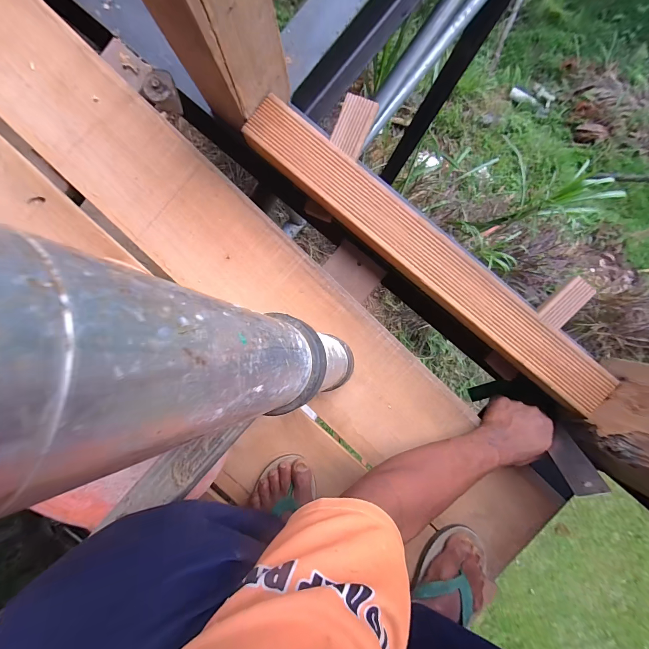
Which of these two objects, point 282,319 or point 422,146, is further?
point 422,146

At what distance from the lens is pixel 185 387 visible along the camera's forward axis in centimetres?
10.7

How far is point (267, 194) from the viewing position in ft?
2.439

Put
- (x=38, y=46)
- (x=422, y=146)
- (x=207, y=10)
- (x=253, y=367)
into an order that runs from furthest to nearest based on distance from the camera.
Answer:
(x=422, y=146)
(x=38, y=46)
(x=207, y=10)
(x=253, y=367)

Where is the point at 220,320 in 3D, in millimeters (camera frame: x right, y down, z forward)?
(-46, -2, 135)

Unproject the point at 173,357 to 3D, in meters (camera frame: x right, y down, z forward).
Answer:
(-0.049, 0.011, 0.100)

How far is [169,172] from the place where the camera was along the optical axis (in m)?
0.502

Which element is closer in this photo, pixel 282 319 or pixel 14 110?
pixel 282 319

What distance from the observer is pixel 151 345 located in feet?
0.300

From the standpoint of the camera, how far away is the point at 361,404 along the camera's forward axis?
508 mm

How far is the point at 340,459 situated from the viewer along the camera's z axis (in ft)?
1.659

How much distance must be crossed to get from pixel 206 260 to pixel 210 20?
29.4cm

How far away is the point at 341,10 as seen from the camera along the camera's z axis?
49.7cm

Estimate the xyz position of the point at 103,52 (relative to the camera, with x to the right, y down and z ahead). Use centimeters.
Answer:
(-36.0, -44.4, 50.5)

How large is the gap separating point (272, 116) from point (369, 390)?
1.432 ft

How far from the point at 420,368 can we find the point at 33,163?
2.375ft

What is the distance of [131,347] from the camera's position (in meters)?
0.085

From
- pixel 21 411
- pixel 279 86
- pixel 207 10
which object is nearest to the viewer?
pixel 21 411

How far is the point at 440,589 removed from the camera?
0.464 meters

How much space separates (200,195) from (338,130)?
24.3 cm

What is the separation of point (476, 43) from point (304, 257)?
1.525 m

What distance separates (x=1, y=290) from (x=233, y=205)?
485 mm

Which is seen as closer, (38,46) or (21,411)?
(21,411)
